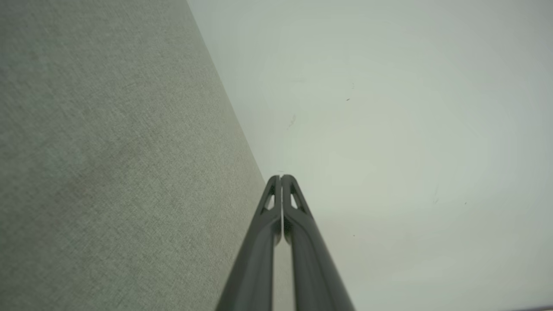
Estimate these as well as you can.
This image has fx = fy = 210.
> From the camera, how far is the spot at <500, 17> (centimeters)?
Roughly 40.9 cm.
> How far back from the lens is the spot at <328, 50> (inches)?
Roughly 19.8 in.
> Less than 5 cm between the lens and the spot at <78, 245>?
No.
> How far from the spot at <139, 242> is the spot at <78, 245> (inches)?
Roughly 1.5 in.
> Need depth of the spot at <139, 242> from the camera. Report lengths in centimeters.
Roughly 14.6 cm.
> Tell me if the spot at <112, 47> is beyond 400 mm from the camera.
No.
